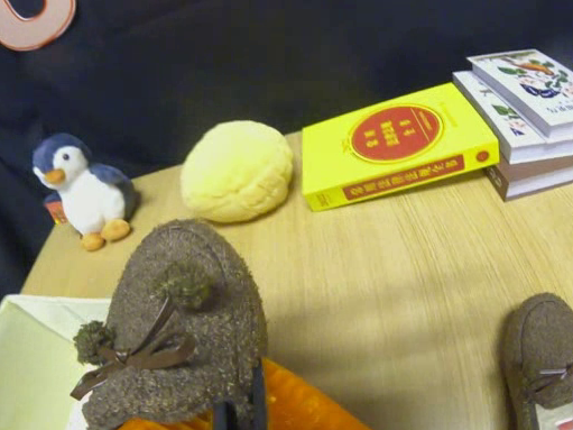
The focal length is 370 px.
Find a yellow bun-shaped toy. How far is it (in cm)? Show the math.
Location: (238, 170)
Edge pixels: (179, 172), (294, 172)
Apparent span = 294 - 179 = 115 px
Actual span ~ 16.0 cm
Depth = focal length * actual span / apparent span = 370 * 16.0 / 115 = 51.5 cm
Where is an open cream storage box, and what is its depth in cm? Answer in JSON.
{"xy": [11, 387], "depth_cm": 29.6}
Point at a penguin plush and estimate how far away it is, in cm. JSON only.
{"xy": [85, 191], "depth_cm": 58.9}
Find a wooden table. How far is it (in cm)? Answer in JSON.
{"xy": [410, 277], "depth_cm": 37.5}
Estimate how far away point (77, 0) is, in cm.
55.5
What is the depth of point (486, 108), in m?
0.41
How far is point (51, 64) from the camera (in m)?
0.68
